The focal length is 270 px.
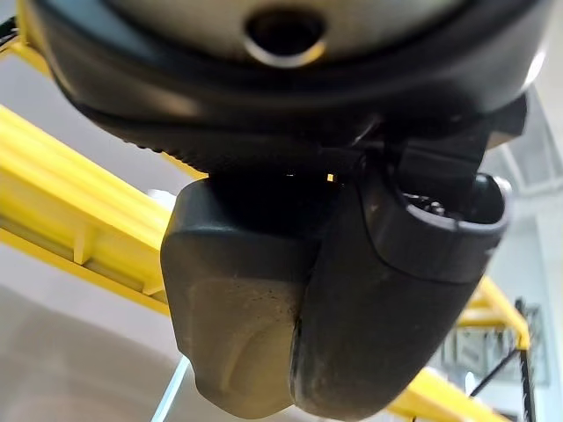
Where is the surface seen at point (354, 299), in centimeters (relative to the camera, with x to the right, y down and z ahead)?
(1.7, 2.2, 7.5)

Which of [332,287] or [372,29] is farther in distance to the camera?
[332,287]

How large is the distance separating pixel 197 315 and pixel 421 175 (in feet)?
0.269

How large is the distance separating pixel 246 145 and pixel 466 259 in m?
0.060

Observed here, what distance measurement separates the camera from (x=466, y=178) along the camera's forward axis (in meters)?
0.061

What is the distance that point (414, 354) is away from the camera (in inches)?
3.06

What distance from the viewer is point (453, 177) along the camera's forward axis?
6.1cm

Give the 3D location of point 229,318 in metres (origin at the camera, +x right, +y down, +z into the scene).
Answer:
(-0.023, 0.034, 0.093)

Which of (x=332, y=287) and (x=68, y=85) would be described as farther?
(x=332, y=287)

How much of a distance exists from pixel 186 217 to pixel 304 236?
36mm

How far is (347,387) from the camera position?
0.085 metres

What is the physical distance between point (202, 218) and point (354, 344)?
0.058m

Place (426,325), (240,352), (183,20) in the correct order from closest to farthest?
1. (183,20)
2. (426,325)
3. (240,352)

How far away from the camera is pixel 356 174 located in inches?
2.69

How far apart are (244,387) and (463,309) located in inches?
3.72

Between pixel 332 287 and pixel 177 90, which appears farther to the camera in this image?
pixel 332 287

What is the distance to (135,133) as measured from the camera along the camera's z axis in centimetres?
6.1

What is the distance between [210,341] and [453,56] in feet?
0.359

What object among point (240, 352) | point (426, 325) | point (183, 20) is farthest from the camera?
point (240, 352)

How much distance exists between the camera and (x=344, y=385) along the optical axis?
86mm

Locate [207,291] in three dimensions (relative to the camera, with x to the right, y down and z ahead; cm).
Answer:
(-2.8, 2.2, 8.6)

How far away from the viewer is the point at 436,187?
6.3 cm

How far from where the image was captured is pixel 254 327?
3.81 inches
